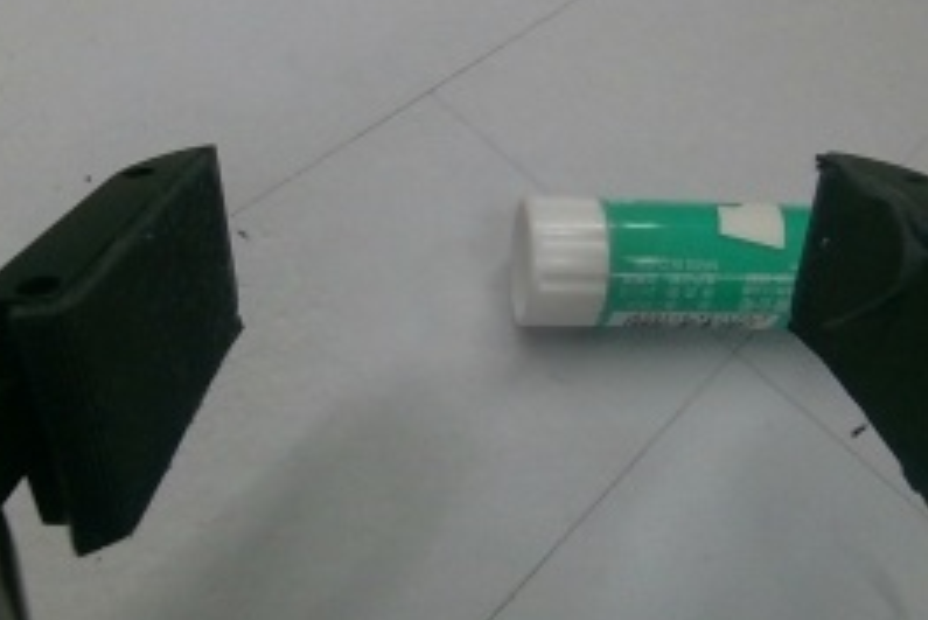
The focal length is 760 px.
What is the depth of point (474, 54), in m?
0.193
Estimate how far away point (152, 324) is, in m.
0.082
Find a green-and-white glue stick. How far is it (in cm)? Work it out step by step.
Location: (621, 264)
Endpoints: (658, 323), (660, 204)
Size in the image = √((660 - 658)² + (323 - 204)²) = 119 px
Actual size ≈ 2.3 cm
Depth = focal length · actual size / size in the image = 760 · 2.3 / 119 = 14.7 cm
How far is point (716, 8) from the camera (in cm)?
21.3
